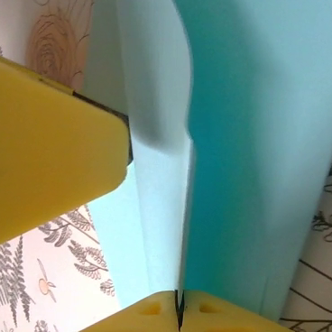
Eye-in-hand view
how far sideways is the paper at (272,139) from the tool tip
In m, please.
0.021 to the right
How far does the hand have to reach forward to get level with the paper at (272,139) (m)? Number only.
0.006
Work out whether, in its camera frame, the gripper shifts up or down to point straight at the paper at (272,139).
up
